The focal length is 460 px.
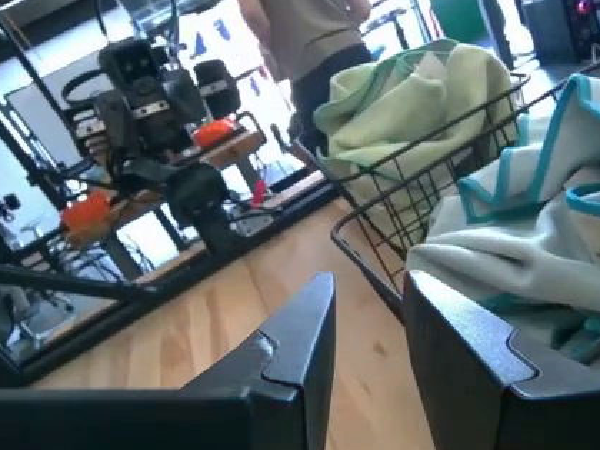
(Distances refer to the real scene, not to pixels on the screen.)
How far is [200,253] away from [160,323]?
5.86 inches

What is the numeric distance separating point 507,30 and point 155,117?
12.050ft

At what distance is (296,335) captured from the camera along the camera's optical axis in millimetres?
73

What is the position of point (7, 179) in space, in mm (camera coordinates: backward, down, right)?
(-3964, -375, -2378)

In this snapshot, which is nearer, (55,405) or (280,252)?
(55,405)

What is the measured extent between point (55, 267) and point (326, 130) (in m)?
1.523

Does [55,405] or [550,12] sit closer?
[55,405]

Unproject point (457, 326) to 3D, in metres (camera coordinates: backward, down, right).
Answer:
(-0.075, 0.017, 0.026)

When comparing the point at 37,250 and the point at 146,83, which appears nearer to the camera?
the point at 146,83

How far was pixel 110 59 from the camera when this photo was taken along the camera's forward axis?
0.541 metres

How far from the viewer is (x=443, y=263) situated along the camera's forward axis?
26.4cm

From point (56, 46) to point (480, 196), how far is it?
16.337 ft

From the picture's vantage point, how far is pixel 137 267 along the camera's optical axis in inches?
72.23

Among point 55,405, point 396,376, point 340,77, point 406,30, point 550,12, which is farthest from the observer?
point 406,30

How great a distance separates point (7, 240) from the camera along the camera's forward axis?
178.2 cm

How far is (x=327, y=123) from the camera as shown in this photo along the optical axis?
0.590 metres

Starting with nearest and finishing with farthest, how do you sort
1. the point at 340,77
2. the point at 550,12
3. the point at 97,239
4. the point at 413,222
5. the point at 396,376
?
the point at 396,376, the point at 413,222, the point at 340,77, the point at 97,239, the point at 550,12

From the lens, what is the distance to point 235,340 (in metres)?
0.533

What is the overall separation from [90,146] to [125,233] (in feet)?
4.707

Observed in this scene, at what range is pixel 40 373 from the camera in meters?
0.716

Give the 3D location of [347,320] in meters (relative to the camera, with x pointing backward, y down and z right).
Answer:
(-0.458, 0.094, 0.048)

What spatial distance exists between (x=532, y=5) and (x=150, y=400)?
4006 millimetres

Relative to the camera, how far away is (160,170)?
659 millimetres
